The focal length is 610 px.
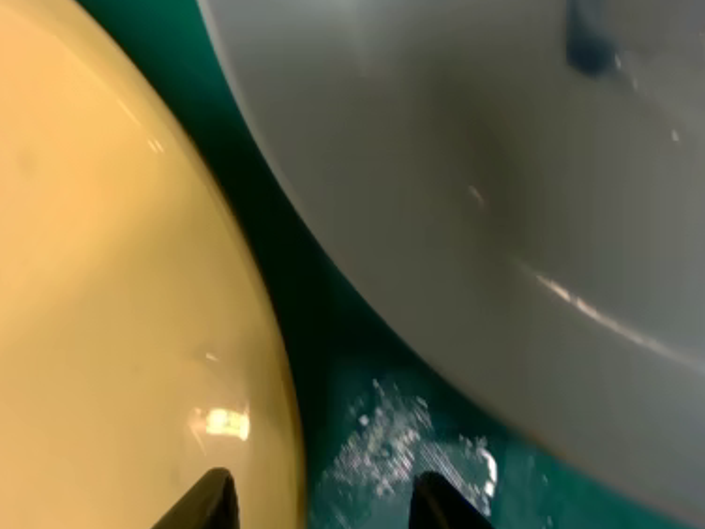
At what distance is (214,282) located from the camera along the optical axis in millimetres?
100

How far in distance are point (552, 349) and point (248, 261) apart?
0.169 feet

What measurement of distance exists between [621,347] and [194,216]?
0.07 meters

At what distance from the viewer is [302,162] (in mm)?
98

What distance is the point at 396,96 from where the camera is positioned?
0.10 metres

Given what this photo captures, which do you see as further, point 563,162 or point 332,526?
point 332,526

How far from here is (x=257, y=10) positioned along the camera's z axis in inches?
3.67

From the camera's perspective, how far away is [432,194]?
9.7 cm

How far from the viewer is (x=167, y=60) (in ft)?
0.33

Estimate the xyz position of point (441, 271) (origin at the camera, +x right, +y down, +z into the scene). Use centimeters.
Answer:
(1.4, 0.1, 9.9)

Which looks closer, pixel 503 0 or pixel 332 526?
pixel 503 0

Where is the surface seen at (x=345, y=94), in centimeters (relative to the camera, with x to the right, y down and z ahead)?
(-0.1, -2.6, 9.5)

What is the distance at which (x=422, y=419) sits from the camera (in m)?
0.11

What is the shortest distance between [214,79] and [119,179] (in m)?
0.02

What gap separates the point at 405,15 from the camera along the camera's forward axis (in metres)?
0.09

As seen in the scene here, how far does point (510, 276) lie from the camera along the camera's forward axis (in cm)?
9.8

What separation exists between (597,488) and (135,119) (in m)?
0.10

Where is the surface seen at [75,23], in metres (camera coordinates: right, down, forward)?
(-0.046, -0.040, 0.099)
